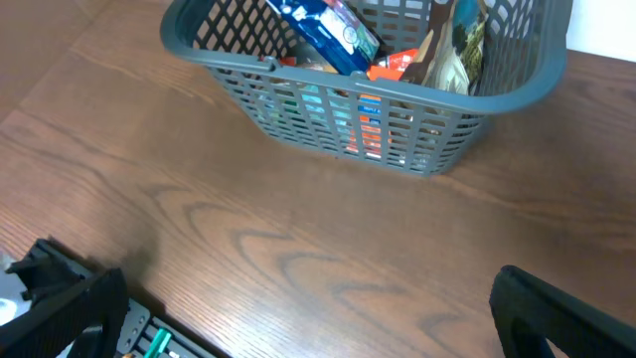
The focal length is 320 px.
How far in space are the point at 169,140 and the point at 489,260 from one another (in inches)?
24.71

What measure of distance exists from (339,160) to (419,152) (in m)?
0.170

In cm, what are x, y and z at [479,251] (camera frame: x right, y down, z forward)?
(25.0, 11.2, 48.7)

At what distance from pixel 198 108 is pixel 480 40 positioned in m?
0.540

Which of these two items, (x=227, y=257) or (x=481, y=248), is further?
(x=227, y=257)

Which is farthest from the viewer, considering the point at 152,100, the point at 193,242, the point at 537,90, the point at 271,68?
the point at 152,100

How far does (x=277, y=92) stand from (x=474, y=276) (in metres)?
0.389

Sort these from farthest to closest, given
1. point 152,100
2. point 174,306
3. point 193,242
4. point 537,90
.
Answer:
point 152,100, point 193,242, point 174,306, point 537,90

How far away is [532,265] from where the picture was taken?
0.467 m

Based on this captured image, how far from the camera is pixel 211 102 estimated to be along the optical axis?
27.13 inches

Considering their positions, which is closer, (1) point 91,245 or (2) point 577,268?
(2) point 577,268

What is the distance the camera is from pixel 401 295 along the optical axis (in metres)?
0.481

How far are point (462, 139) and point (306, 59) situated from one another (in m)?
0.386

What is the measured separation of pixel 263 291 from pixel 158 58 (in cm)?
61.3

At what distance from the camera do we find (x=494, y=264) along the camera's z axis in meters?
0.477

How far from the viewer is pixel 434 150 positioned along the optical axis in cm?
42.2

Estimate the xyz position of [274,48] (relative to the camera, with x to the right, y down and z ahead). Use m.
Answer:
(-0.075, -0.241, 0.600)

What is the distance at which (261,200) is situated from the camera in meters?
0.581

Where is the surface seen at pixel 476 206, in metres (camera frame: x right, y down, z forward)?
(0.259, 0.046, 0.514)

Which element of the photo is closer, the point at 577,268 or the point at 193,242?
the point at 577,268

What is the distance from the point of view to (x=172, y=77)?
2.427ft

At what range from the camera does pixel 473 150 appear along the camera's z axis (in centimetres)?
55.1

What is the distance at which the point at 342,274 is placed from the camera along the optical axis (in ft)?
1.665
